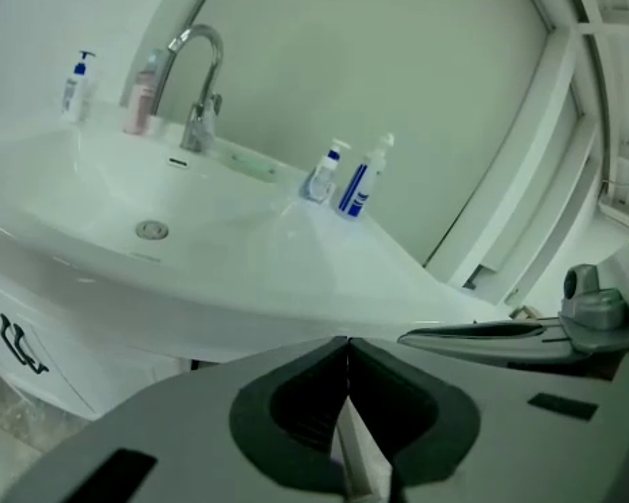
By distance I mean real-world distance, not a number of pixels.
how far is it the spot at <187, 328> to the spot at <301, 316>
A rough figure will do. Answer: 80 mm
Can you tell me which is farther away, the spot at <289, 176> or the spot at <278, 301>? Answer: The spot at <289, 176>
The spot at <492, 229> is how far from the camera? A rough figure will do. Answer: 921 mm
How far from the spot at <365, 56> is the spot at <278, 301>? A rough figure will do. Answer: 847 mm
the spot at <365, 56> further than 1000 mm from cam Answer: Nope
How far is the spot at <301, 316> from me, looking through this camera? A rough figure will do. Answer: 149 mm
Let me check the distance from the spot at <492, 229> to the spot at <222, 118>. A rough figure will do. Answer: 1423 mm
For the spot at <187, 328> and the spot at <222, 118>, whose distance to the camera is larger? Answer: The spot at <222, 118>
